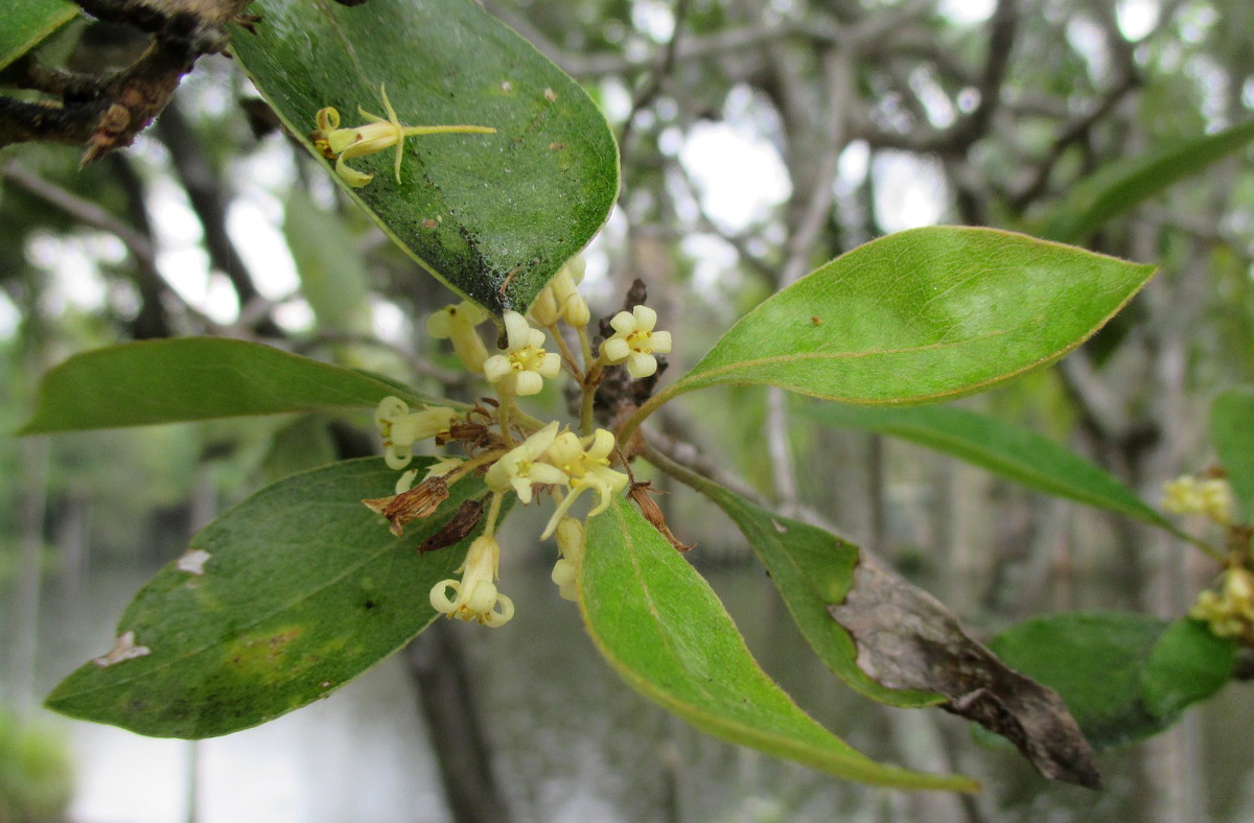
size check: the yellow flower at (371, 138) or the green leaf at (922, 318), which wins?
The green leaf

Please check if the green leaf at (922, 318)'s width goes beyond 9 mm. Return a boolean.
True

Let me know the length of the dry leaf fragment at (958, 672).
Around 41 mm

Edge to edge, how wide is the yellow flower at (371, 138)?
Around 10 mm

